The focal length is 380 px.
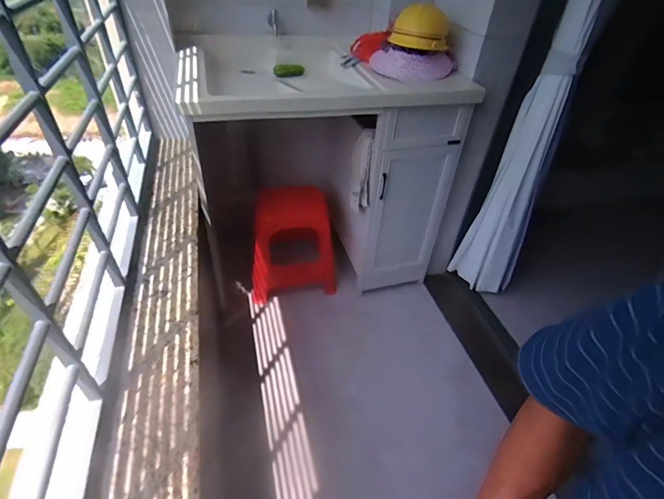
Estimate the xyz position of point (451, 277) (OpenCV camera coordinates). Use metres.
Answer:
(0.582, 0.137, 1.835)

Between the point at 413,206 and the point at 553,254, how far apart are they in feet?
2.98

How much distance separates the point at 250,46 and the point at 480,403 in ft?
5.41

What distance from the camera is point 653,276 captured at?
1.65 metres

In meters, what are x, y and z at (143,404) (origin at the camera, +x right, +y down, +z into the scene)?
(-0.372, 0.306, 0.744)

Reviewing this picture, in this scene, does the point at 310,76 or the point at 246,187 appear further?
the point at 246,187

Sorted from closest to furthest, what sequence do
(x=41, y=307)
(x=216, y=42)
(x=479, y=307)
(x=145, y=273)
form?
(x=41, y=307) < (x=145, y=273) < (x=216, y=42) < (x=479, y=307)

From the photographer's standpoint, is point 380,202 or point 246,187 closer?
point 380,202

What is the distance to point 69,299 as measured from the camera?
0.95 metres

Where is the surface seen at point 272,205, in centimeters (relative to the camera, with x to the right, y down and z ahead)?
(-24.5, -18.1, 156.6)

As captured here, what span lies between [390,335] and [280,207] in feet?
2.48

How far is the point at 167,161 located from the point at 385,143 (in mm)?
825

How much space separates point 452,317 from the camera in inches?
63.27

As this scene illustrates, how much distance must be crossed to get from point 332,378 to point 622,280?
4.492 feet

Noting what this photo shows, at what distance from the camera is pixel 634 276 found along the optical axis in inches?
64.62

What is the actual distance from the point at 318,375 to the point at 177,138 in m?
1.17

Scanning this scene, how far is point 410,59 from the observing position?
4.264 feet

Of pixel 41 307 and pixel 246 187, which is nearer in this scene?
pixel 41 307

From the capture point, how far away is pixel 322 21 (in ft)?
5.27

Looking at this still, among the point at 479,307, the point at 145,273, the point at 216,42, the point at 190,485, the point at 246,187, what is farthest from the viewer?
the point at 246,187

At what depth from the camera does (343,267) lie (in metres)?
1.76

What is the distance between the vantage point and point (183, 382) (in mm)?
773

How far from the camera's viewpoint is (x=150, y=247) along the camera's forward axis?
108.7 cm
